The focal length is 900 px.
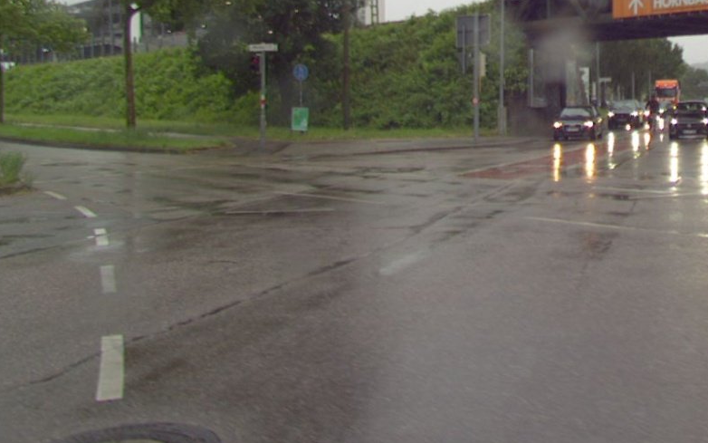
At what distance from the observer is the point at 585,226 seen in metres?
11.0

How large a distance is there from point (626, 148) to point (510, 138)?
44.0 feet

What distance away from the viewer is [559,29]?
42772 millimetres

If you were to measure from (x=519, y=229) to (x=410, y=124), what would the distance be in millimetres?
28028

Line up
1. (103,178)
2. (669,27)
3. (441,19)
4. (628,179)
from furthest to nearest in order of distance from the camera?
1. (441,19)
2. (669,27)
3. (103,178)
4. (628,179)

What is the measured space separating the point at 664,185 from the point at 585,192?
154 centimetres

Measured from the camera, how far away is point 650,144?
44150 mm

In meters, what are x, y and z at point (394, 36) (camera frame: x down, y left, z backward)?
(-10.22, -2.28, -51.57)

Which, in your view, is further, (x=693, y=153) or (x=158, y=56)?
(x=158, y=56)

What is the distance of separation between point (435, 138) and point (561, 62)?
23194 millimetres

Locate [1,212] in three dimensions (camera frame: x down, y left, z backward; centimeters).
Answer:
(-22, 529, -1536)

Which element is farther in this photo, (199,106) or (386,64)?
(199,106)

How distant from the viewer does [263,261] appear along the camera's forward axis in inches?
1224

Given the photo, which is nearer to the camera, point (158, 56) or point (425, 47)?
point (425, 47)

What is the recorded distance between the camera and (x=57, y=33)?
50.2m

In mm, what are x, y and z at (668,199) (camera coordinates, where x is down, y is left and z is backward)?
(-276, -4876, -13578)

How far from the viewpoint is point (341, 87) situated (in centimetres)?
4819

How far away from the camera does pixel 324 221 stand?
12.5 m

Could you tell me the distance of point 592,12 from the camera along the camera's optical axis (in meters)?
41.0

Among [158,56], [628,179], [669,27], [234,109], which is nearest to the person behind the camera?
[628,179]

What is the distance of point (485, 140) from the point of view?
37464 millimetres

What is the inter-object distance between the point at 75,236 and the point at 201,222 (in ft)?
5.67

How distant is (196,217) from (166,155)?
18.3 metres
